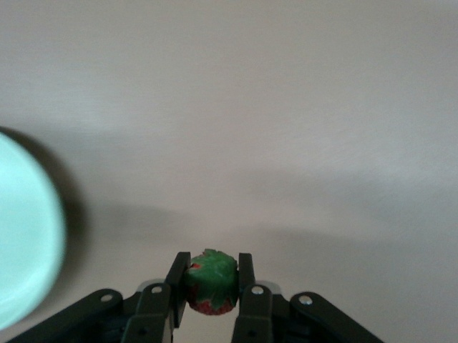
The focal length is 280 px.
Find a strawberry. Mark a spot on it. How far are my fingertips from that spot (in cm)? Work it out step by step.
Where the fingertips would meet: at (213, 279), depth ≈ 16.4 cm
Strawberry: at (212, 282), depth ≈ 13.0 cm
Ahead = object depth - fingertip depth = 13.0 - 16.4 = -3.4 cm
Right of the fingertips ≈ 0.2 cm
Down from the fingertips ≈ -1.2 cm
Straight-line distance = sqrt(ahead^2 + right^2 + down^2) = sqrt((-3.4)^2 + 0.2^2 + (-1.2)^2) = 3.6 cm
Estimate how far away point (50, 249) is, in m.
0.251
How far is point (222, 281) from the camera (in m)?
0.131
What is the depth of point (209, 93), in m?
0.259
